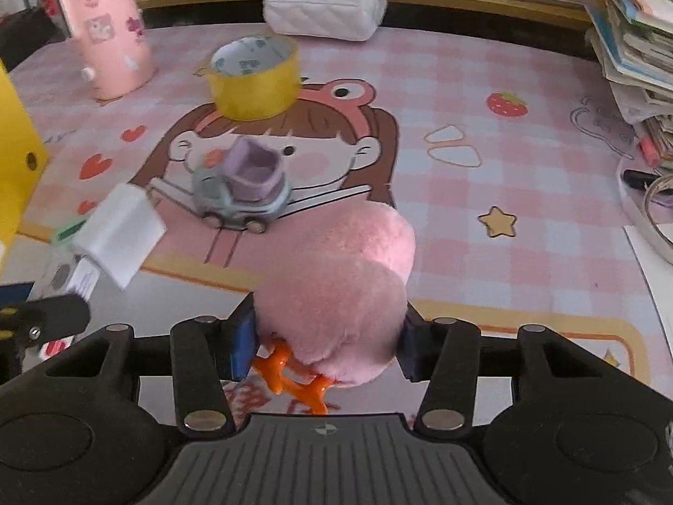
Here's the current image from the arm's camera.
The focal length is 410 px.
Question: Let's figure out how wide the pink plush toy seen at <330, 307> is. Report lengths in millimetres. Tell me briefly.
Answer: Measured across, the pink plush toy seen at <330, 307> comes to 43 mm.

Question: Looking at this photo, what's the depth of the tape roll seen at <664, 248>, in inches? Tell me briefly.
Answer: In camera coordinates, the tape roll seen at <664, 248> has a depth of 7.7 in.

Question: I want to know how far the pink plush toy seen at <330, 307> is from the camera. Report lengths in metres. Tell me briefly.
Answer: The distance from the camera to the pink plush toy seen at <330, 307> is 0.107 m.

